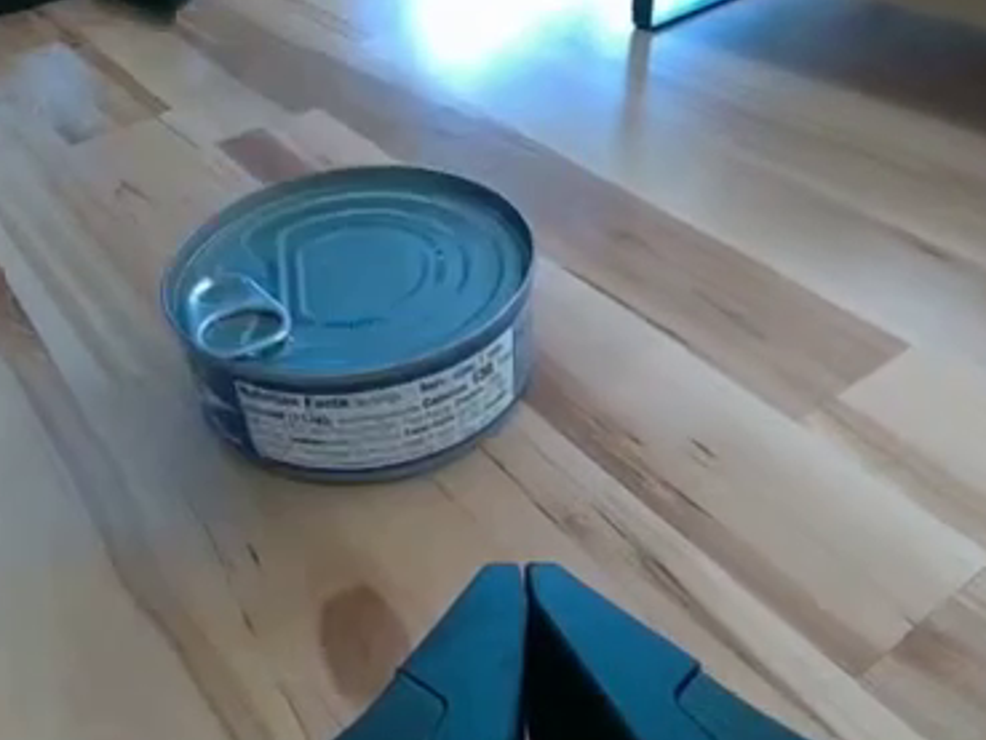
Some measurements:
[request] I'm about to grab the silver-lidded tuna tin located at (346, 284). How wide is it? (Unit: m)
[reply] 0.078 m
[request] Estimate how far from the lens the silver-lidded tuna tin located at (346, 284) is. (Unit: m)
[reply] 0.196 m
